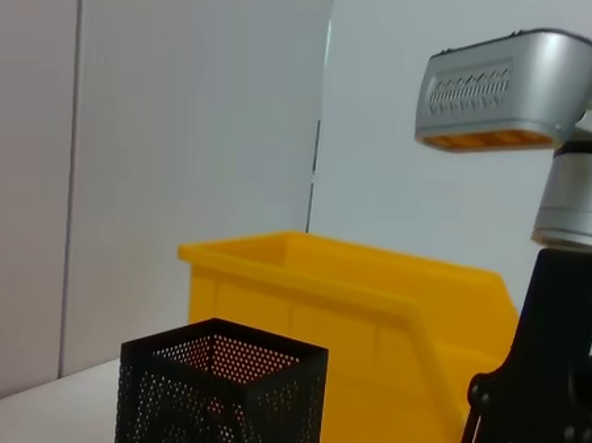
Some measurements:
Can you tell how far the surface at column 132, row 320 is from the camera?
(1) 68.0 centimeters (2) 101.7 centimeters (3) 152.3 centimeters (4) 227.9 centimeters
1
please estimate depth for the surface at column 200, row 379
(1) 34.2 centimeters (2) 13.3 centimeters (3) 54.7 centimeters (4) 21.4 centimeters
1
In terms of distance from the camera, by what margin does the surface at column 75, row 134 exceed the surface at column 188, row 438?
(1) 47.8 centimeters (2) 24.1 centimeters
2
Compute the depth of the surface at column 129, row 3 in camera coordinates.
(1) 120.5 centimeters (2) 61.8 centimeters (3) 234.8 centimeters (4) 457.5 centimeters
2
Find the depth of the surface at column 309, row 63.
(1) 31.2 centimeters (2) 151.3 centimeters (3) 52.8 centimeters (4) 89.4 centimeters
4
What's the depth to the surface at column 547, row 295?
(1) 24.0 centimeters (2) 55.6 centimeters (3) 36.5 centimeters
3
